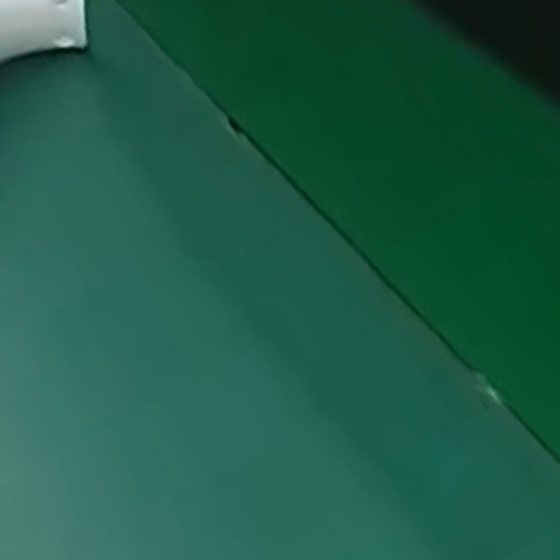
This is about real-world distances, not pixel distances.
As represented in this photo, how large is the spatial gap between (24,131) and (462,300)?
0.791 ft

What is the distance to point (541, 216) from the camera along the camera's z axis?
603 millimetres

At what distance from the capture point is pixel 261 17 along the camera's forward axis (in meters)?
0.953

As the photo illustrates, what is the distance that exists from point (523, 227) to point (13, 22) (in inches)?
10.72

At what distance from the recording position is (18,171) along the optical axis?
514mm

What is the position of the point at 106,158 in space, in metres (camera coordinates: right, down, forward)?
(-0.075, -0.053, 0.517)

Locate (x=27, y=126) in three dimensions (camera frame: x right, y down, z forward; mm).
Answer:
(-113, -70, 536)

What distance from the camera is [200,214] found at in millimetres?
487

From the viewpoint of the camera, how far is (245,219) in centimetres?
48.2

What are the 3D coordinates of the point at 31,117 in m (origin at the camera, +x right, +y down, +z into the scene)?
(-0.112, -0.074, 0.541)

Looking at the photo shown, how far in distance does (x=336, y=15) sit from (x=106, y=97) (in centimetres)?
45.2

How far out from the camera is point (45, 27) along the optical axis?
1.806 feet

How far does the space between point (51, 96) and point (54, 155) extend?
4.7 centimetres

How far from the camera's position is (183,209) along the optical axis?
1.609 feet

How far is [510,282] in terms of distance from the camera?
618 mm

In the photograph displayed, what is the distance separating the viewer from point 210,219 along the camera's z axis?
0.484 m
